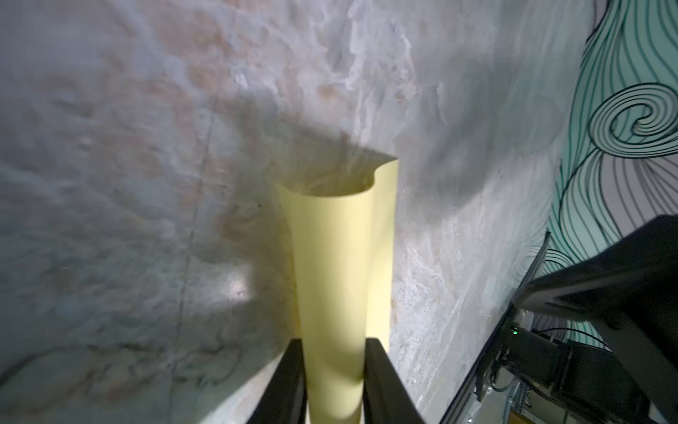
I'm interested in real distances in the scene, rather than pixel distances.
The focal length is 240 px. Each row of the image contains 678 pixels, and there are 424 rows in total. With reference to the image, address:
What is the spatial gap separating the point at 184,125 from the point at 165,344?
0.060 m

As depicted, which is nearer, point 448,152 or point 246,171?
point 246,171

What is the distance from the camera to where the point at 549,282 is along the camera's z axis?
132mm

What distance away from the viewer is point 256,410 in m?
0.063

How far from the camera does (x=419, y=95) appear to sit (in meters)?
0.129

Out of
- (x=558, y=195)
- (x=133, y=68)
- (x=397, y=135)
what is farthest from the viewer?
(x=558, y=195)

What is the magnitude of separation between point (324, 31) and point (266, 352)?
11.7cm

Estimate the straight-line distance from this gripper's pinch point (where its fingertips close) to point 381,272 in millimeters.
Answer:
50

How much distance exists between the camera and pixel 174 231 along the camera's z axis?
6.7cm

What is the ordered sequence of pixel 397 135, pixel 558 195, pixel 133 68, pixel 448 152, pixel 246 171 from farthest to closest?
pixel 558 195 → pixel 448 152 → pixel 397 135 → pixel 246 171 → pixel 133 68

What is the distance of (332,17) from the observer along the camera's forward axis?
0.086 meters

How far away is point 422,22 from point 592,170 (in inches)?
23.29

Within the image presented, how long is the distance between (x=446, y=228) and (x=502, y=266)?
20.6cm

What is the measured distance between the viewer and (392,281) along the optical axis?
14.8 centimetres

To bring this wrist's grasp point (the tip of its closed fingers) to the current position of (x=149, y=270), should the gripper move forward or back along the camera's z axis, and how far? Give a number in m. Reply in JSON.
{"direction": "back", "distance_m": 0.030}

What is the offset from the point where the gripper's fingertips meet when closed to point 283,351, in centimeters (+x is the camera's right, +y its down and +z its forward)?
(-2.2, 0.4, 0.7)

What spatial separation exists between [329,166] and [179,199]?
0.054 metres

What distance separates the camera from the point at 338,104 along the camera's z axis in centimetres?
9.6

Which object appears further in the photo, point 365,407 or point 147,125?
point 365,407

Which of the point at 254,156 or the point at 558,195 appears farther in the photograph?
the point at 558,195

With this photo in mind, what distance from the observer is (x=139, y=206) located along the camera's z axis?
0.061 m

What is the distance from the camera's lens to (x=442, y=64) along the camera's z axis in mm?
137

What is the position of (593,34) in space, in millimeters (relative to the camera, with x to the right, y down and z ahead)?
(453, -298, 415)

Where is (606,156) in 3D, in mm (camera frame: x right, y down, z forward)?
(520, -107, 452)

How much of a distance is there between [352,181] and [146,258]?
0.257 feet

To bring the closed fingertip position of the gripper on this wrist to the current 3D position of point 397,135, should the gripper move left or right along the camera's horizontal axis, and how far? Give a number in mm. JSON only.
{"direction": "right", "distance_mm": 32}

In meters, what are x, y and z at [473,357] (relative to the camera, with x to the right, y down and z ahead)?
(0.186, 0.178, 0.319)
